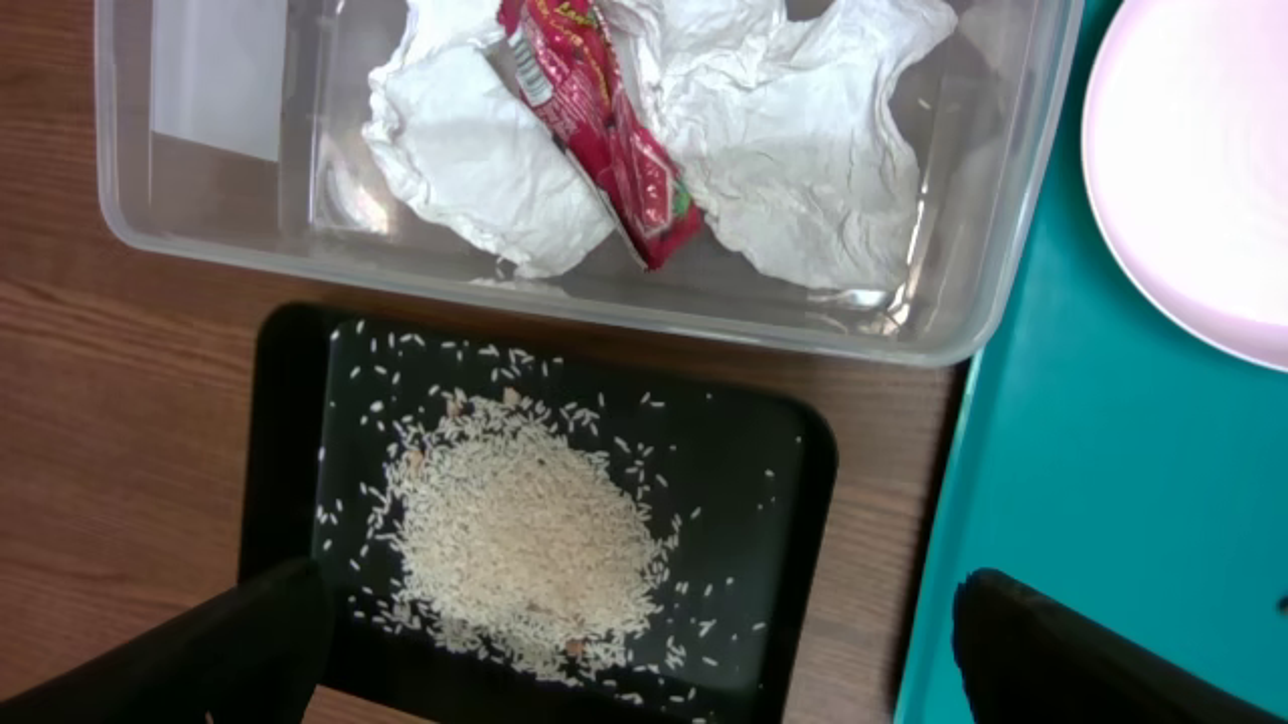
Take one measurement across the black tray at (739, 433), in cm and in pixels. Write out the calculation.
Actual span ≈ 27.5 cm
Edge pixels: (248, 487), (805, 597)
Span in the image = sqrt((805 - 248)^2 + (597 - 487)^2) = 568 px
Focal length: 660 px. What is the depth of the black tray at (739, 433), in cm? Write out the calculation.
Distance = focal length * actual span / span in the image = 660 * 27.5 / 568 = 32.0 cm
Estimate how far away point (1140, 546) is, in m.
0.27
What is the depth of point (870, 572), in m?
0.30
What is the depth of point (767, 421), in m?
0.30
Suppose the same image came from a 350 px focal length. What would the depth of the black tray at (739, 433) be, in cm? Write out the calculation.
Distance = focal length * actual span / span in the image = 350 * 27.5 / 568 = 16.9 cm
